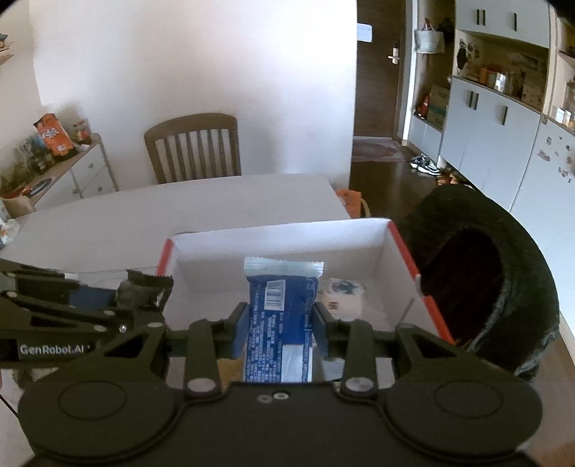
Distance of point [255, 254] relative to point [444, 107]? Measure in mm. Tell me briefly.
The segment joining point [444, 107] and point [255, 254] has a length of 2497 mm.
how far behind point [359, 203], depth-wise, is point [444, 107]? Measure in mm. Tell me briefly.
In this image, point [444, 107] is behind point [359, 203] by roughly 583 mm.
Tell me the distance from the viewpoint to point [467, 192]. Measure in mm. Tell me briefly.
The depth of point [467, 192] is 511 mm.
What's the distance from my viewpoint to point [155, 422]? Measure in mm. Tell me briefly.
The range from the camera to point [155, 422] is 41 mm.
